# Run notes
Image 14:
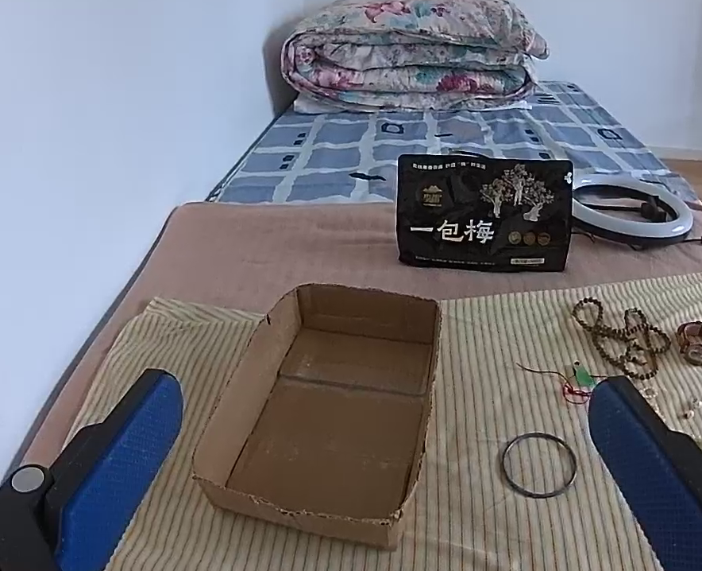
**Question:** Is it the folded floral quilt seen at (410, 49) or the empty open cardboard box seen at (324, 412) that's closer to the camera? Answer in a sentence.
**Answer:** Pretty sure it's the empty open cardboard box.

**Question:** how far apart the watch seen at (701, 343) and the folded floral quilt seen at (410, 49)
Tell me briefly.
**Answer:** Somewhere around 41.6 inches.

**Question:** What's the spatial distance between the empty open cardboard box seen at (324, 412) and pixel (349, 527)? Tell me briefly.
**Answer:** Just about 6.0 inches.

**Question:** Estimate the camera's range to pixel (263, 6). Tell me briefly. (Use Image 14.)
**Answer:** About 45.7 inches from the camera.

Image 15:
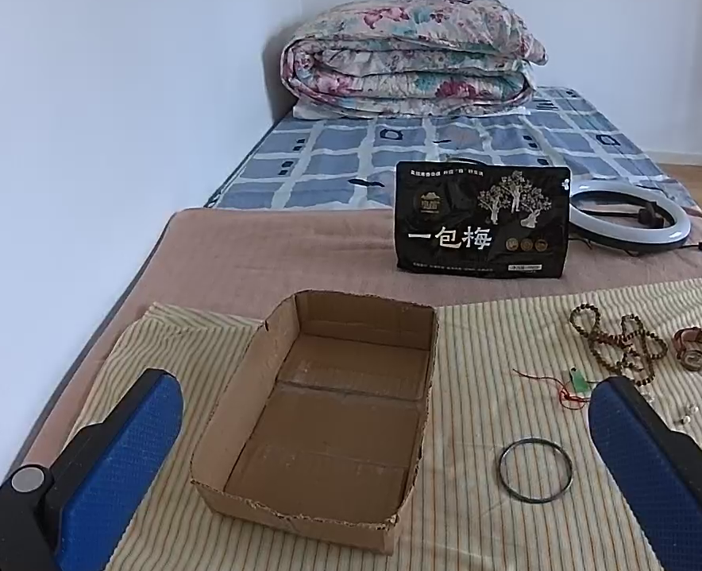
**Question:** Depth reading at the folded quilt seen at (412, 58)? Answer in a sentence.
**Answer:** The camera is 48.2 inches from the folded quilt seen at (412, 58).

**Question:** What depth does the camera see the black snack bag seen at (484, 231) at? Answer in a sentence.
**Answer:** I'd estimate 24.7 inches.

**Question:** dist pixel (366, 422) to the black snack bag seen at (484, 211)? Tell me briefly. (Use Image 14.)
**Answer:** Around 12.7 inches, point to point.

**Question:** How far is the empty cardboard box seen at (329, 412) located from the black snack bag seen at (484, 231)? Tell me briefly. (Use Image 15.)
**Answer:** roughly 12.5 inches

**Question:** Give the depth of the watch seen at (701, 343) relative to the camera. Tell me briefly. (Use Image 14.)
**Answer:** About 18.7 inches from the camera.

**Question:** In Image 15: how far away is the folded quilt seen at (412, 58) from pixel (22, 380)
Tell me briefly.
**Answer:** 46.7 inches

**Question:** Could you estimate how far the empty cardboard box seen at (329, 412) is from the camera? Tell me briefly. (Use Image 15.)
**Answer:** Looks like 18.5 inches.

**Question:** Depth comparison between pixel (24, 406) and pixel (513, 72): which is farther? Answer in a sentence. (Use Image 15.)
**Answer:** Pixel (513, 72) is the more distant one.

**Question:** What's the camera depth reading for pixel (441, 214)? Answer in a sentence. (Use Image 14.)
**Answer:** The camera is 24.8 inches from pixel (441, 214).

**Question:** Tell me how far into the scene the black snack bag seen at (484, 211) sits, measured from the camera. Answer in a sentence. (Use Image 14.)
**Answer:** The depth is 24.3 inches.

